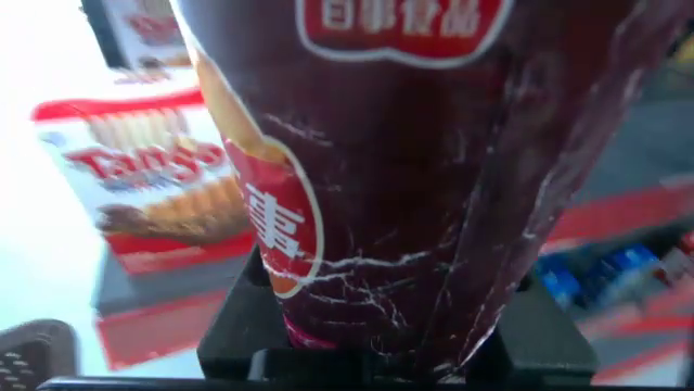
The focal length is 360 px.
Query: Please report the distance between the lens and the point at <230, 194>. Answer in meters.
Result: Its depth is about 0.238 m.
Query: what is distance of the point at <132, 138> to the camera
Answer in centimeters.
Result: 19.2 cm or so.
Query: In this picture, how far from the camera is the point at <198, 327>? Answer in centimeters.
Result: Its depth is about 26.3 cm.
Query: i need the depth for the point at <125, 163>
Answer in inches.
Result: Close to 7.9 in.
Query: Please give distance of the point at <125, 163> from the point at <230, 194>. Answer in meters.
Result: About 0.064 m.
